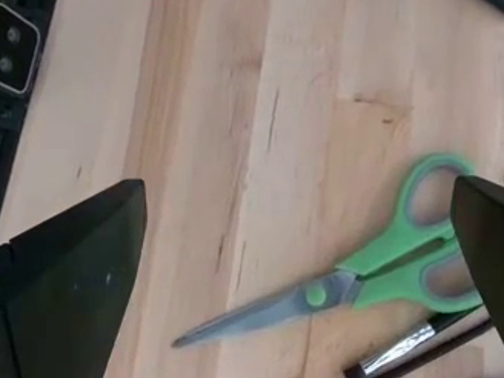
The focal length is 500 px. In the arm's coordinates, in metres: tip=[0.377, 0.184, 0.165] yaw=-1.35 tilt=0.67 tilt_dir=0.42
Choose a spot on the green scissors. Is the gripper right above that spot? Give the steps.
Green scissors: pixel (361, 283)
Going straight down, the gripper lands at: (333, 245)
Gap right in the image: about 0.013 m
Gap up in the image: about -0.019 m
Image right, in the arm's axes = (cos(yaw), sin(yaw)) = (cos(-1.35), sin(-1.35)) = (0.219, -0.976)
Image up, in the arm's axes = (-sin(yaw), cos(yaw)) = (0.976, 0.219)
Move = gap right * image right + gap up * image up = 0.013 * (0.219, -0.976) + (-0.019) * (0.976, 0.219) = (-0.016, -0.017) m
Target = tip + move = (0.377, 0.184) + (-0.016, -0.017) = (0.361, 0.167) m
Distance to move = sqrt((-0.016)^2 + (-0.017)^2) = 0.023 m
Lined up (within 0.02 m)? 0.023 >= 0.02, so no
